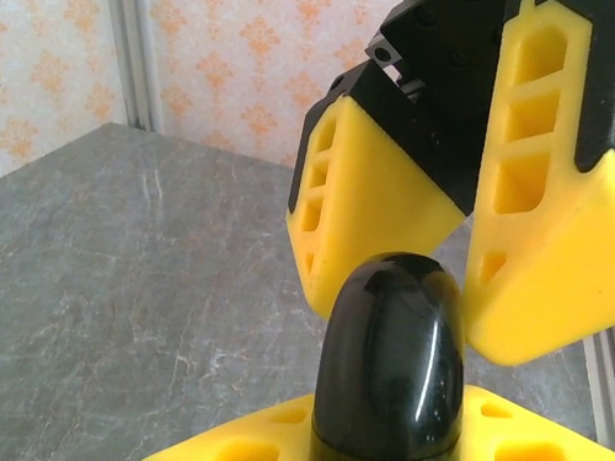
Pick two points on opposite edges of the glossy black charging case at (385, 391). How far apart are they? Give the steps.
Actual size ≈ 2.0 cm
Edges: (315, 389), (462, 395)
Apparent size = √((462 - 315)² + (395 - 389)²) = 147 px
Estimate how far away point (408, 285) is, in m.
0.068
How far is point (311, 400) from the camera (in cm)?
8.4
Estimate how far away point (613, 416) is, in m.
0.441
